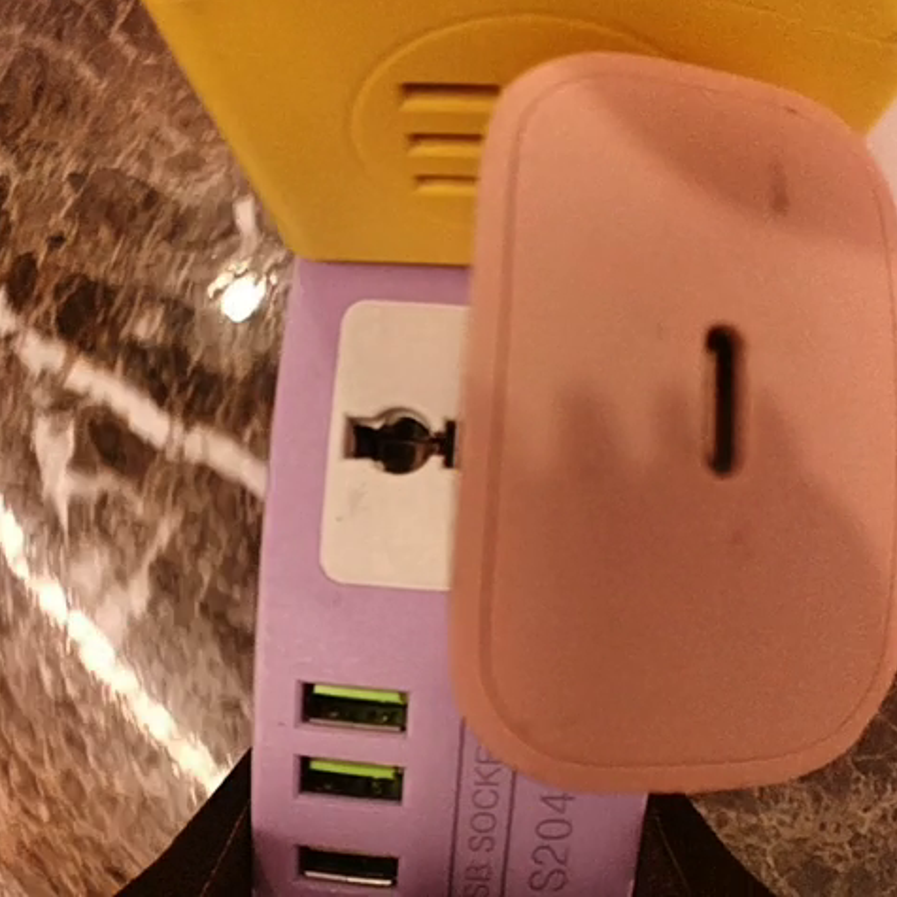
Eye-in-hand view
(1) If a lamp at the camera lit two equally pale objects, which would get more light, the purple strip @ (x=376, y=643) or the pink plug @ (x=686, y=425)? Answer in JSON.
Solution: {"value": "the pink plug"}
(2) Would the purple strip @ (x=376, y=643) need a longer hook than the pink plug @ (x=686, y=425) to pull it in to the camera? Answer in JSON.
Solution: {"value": "yes"}
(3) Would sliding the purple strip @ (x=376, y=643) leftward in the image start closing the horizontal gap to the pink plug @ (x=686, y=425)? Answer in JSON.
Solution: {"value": "no"}
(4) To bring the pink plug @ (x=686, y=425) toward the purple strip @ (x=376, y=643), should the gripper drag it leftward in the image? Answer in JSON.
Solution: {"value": "yes"}
